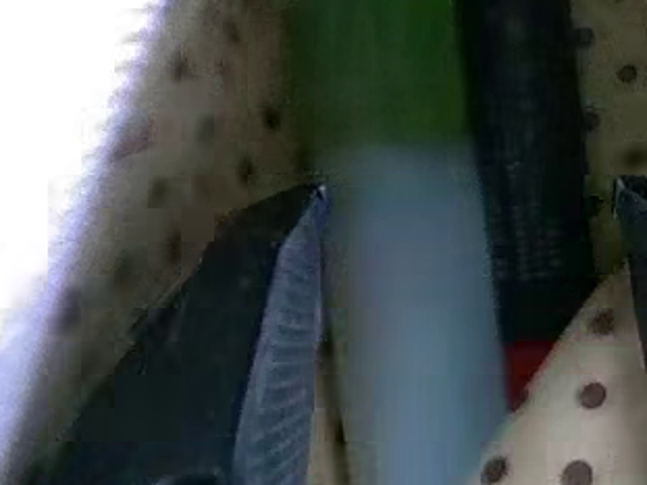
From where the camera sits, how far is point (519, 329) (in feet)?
0.378

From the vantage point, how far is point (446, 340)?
113mm

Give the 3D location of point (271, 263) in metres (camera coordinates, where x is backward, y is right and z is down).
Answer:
(-0.079, -0.005, 0.002)

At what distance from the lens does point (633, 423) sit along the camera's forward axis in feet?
0.308

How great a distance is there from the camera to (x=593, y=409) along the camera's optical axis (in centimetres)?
9.8

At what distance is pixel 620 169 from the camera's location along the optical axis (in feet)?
0.385

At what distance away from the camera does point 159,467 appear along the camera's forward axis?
0.063 meters

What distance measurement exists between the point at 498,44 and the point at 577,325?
41 millimetres

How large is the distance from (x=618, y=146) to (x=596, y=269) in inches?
0.75

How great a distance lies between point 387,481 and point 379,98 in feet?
0.166

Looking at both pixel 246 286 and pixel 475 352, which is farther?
pixel 475 352

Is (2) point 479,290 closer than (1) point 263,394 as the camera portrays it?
No

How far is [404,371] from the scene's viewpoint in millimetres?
113

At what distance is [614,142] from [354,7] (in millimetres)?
44

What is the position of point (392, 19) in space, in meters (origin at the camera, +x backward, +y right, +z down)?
(-0.112, 0.009, -0.031)

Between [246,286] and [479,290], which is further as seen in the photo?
[479,290]

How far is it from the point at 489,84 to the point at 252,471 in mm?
70

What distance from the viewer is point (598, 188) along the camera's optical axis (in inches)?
4.68

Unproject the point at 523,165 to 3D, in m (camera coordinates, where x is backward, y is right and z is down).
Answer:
(-0.116, 0.029, -0.011)

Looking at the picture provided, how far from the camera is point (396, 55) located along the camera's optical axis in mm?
113

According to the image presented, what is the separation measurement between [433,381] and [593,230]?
3.2 cm
